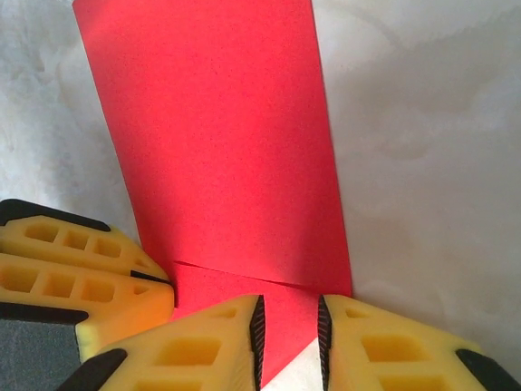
If we only count the gripper's forward direction, how far is the red paper at pixel (200,43) from the fingertips?
=> roughly 0.042 metres
which direction should the robot hand go, and how much, to face the red paper at pixel (200,43) straight on
=> left 0.027 metres; up 0.062 metres
